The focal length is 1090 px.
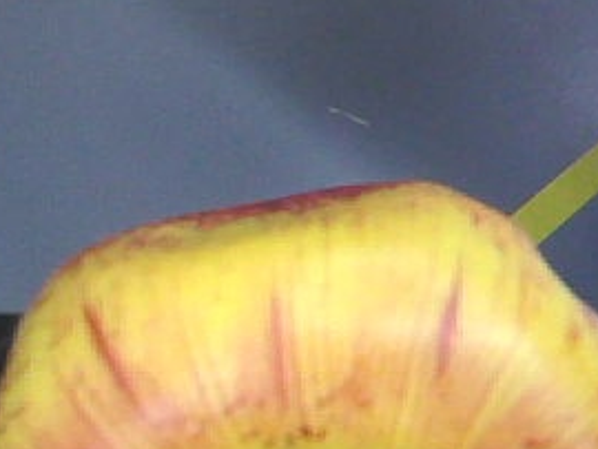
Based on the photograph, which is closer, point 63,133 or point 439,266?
point 439,266

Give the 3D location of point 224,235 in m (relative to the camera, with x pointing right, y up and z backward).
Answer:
(-0.006, -0.001, -0.097)

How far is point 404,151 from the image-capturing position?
150.3 centimetres

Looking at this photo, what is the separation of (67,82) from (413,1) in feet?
1.796

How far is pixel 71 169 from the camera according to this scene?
60.94 inches

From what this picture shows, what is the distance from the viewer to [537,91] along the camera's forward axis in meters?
1.546

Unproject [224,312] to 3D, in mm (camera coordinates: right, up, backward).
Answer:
(-6, -7, -91)

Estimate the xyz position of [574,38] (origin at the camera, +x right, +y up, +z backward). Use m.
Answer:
(0.410, 0.277, -1.604)

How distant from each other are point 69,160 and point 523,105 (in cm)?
64.6

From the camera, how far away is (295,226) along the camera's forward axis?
9.6 centimetres

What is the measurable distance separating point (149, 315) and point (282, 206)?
16 mm

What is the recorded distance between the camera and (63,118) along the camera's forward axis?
1.611 m

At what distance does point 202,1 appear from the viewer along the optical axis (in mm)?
1743

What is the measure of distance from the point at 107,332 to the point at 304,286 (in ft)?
0.055

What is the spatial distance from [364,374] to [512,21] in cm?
161.6

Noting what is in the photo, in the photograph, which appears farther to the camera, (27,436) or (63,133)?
(63,133)

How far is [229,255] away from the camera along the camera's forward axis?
9.4 centimetres

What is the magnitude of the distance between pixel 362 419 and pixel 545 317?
1.8 centimetres

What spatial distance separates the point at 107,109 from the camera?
161.4 centimetres

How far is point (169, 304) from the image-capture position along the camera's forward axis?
0.093 m
